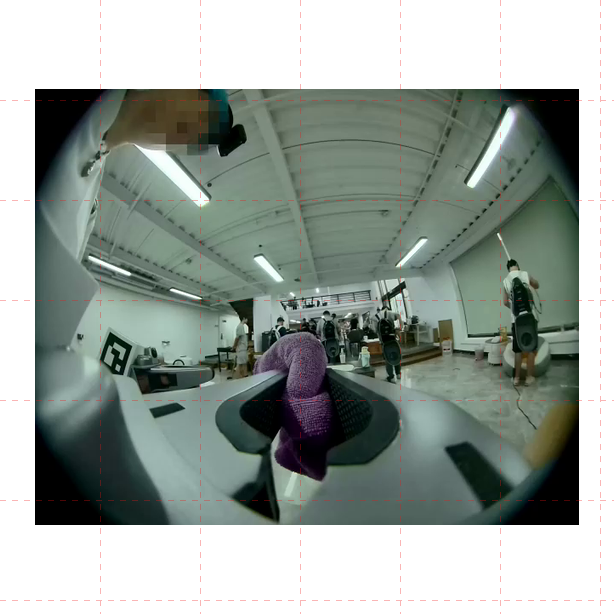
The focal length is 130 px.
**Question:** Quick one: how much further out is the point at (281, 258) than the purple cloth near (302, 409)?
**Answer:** 275 centimetres

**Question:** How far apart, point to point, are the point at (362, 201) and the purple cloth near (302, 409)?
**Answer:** 223 centimetres

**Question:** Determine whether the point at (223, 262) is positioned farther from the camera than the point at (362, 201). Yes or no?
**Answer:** yes

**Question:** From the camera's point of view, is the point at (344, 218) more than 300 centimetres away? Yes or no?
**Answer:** no

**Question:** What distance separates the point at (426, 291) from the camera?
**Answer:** 352 centimetres

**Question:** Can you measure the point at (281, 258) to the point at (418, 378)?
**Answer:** 394 centimetres

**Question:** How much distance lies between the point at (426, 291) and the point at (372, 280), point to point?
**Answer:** 204 centimetres

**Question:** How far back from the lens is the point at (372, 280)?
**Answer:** 390 centimetres

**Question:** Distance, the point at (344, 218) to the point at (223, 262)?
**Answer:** 259 centimetres

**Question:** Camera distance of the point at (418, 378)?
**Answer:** 194 centimetres

